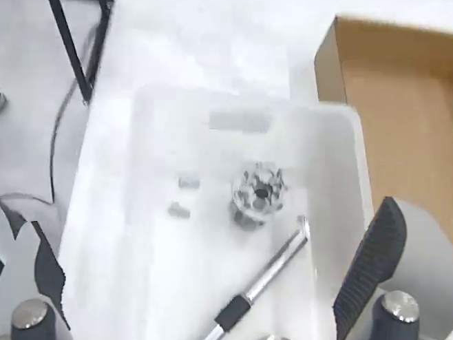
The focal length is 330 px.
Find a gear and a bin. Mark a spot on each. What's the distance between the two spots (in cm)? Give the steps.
Gear: at (259, 192), depth: about 30.5 cm
Bin: at (149, 99), depth: about 30.8 cm
Difference in the image plane: about 13.2 cm
Depth difference = 30.8 - 30.5 = 0.3 cm
Distance = sqrt(difference in the image plane^2 + depth difference^2) = sqrt(13.2^2 + 0.3^2) = 13.2 cm
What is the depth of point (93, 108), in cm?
38.2
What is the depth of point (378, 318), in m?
0.074
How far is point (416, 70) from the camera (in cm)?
45.6
